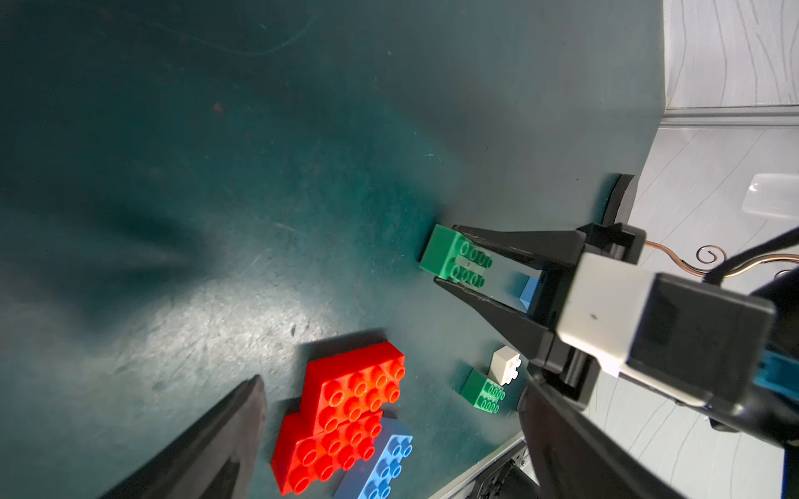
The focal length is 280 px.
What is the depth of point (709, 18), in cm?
45.2
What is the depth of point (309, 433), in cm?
15.3
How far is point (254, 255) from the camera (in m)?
0.125
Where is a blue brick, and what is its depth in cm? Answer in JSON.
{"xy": [367, 479], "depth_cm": 20.0}
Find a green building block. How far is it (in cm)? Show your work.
Pixel: (481, 390)
Opposite edges: (476, 407), (490, 380)
Span in the image = √((490 - 476)² + (407 - 380)²) = 30 px
True span ≈ 3.1 cm
Distance = focal length · true span / span in the image = 280 · 3.1 / 30 = 28.9 cm
